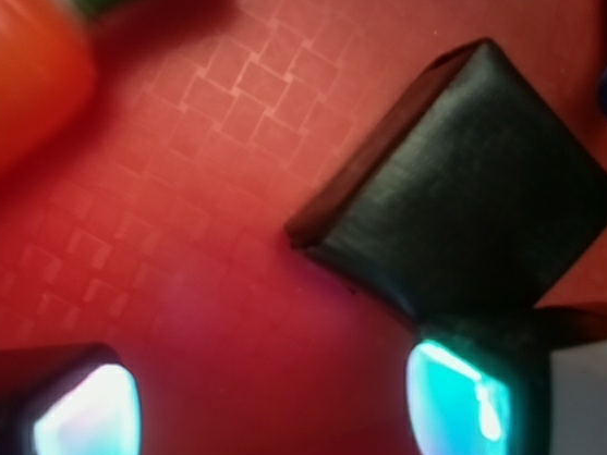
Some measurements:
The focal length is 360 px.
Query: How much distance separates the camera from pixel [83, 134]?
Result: 84 mm
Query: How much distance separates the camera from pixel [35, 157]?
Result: 83 mm
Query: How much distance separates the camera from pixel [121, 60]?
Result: 84 mm
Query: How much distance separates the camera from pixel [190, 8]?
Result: 86 mm
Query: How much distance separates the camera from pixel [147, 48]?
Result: 85 mm
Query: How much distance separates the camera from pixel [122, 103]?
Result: 85 mm
